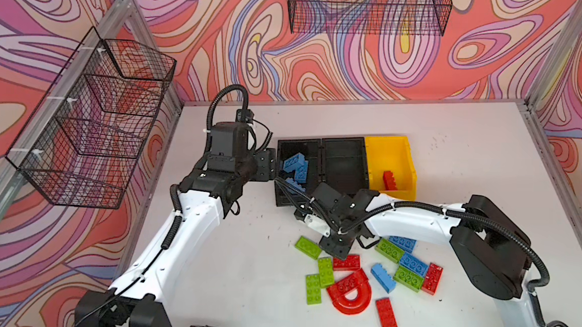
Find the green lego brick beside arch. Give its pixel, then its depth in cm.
(326, 264), 86.8 cm
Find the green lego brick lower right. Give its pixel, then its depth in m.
(406, 278), 0.851 m
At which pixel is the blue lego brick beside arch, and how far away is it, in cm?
(383, 277), 84.6 cm
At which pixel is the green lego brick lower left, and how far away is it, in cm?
(313, 280), 85.7 cm
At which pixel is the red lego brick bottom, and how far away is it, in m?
(388, 323), 0.797 m
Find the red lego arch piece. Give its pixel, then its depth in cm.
(358, 280), 84.8 cm
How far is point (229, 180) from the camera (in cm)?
59.4
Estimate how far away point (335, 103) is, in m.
1.29
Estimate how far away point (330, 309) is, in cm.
82.4
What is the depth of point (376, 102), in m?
1.28
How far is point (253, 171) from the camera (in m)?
0.73
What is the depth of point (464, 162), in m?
1.08
